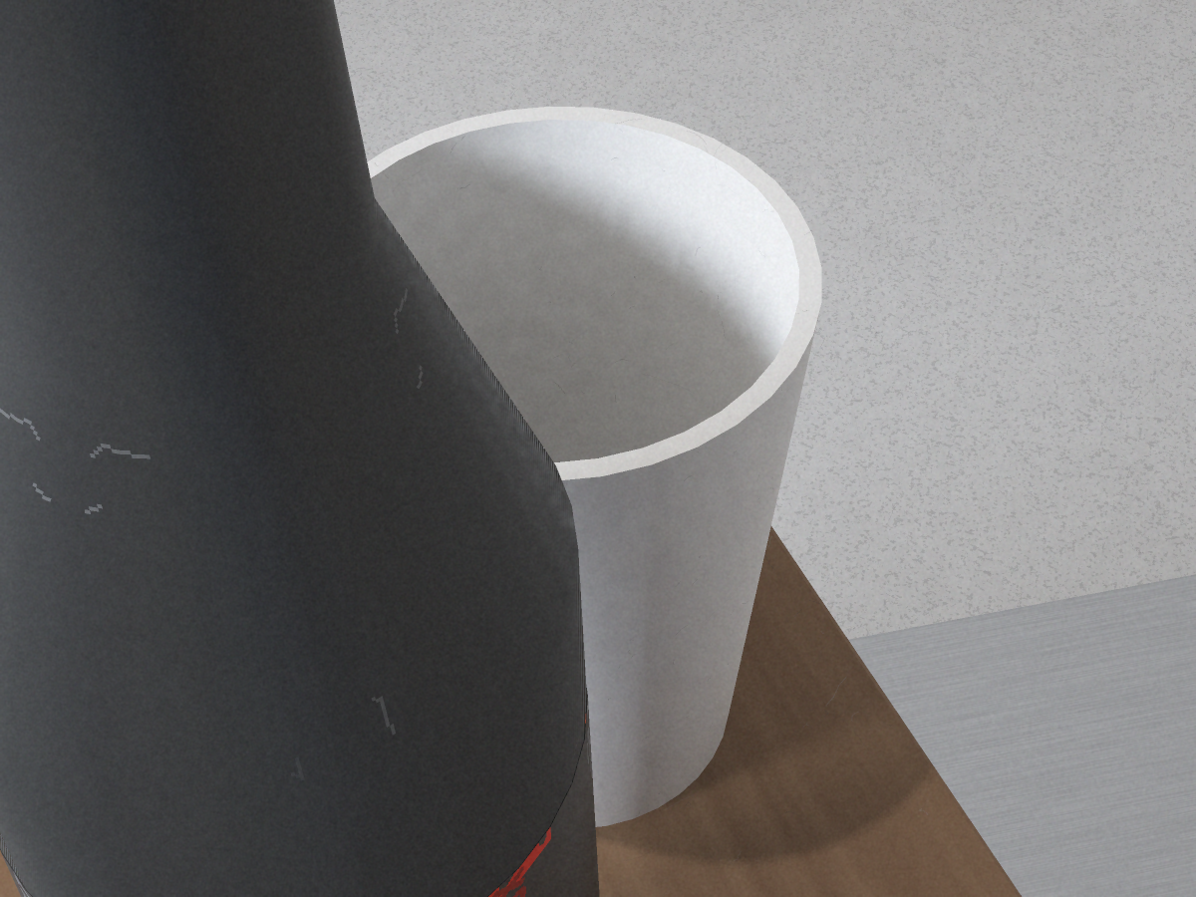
Prompt: Which is farther from the spot the photo was taken from, the spot at [386, 846] or the spot at [16, 357]?
A. the spot at [386, 846]
B. the spot at [16, 357]
Response: A.

Prompt: Which is farther from the spot the photo was taken from, the spot at [797, 859] or the spot at [484, 535]?
A. the spot at [484, 535]
B. the spot at [797, 859]
Response: B.

Prompt: Which is farther from the spot the photo was taken from, the spot at [378, 280] or the spot at [1158, 245]?
A. the spot at [1158, 245]
B. the spot at [378, 280]
Response: A.

Prompt: Estimate the camera's range to the spot at [765, 153].
A. 164.9cm
B. 90.9cm
C. 299.4cm
Response: A.

Prompt: What is the Euclidean distance between the spot at [16, 357] and the spot at [797, 859]?
A. 12.0cm
B. 20.1cm
Response: B.

Prompt: How distant is the spot at [765, 153] from the spot at [386, 846]?
A. 150.1cm
B. 78.8cm
Response: A.

